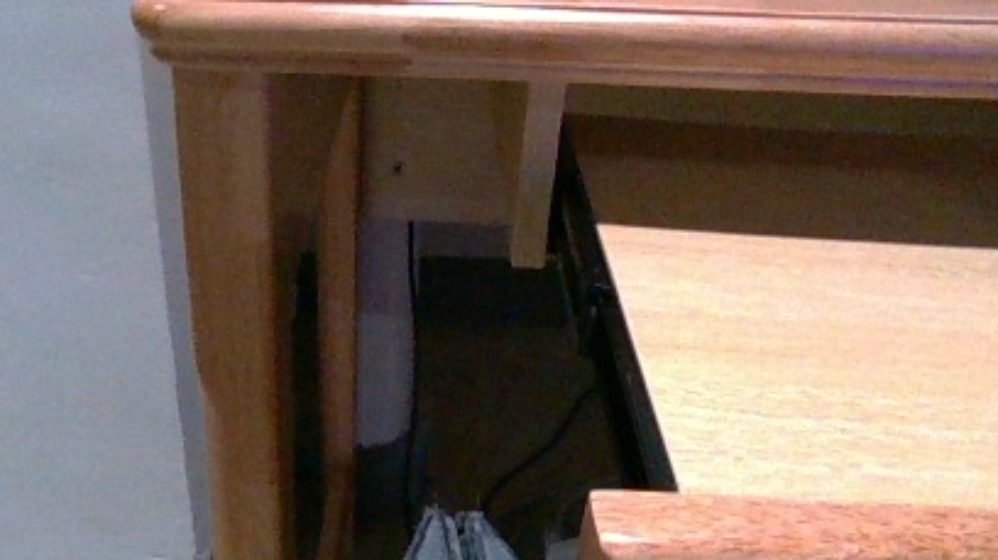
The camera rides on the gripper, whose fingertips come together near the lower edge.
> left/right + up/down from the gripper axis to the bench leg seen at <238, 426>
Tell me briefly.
Move 6.4 cm to the left and 18.5 cm down.
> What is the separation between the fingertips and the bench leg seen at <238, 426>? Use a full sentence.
From the fingertips, the distance to the bench leg seen at <238, 426> comes to 34.7 cm.
